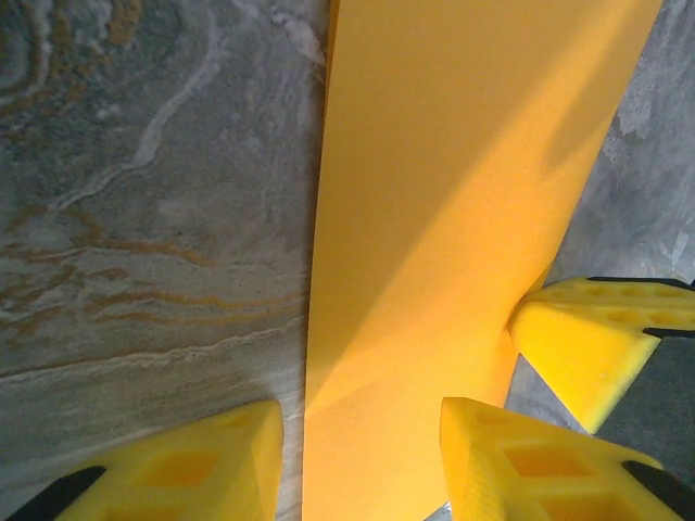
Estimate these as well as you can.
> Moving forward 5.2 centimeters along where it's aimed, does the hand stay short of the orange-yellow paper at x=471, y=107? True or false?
false
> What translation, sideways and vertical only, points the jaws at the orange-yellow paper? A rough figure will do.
right: 2 centimeters, up: 6 centimeters
